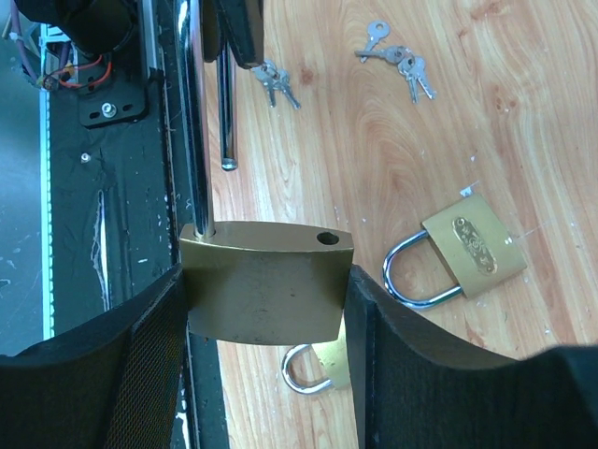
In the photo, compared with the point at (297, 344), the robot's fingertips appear higher.
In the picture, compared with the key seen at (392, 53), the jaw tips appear lower.
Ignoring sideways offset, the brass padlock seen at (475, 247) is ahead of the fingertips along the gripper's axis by 9.9cm.
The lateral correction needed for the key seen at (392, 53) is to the right.
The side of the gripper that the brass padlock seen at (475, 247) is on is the right.
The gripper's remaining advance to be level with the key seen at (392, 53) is 26.2cm.
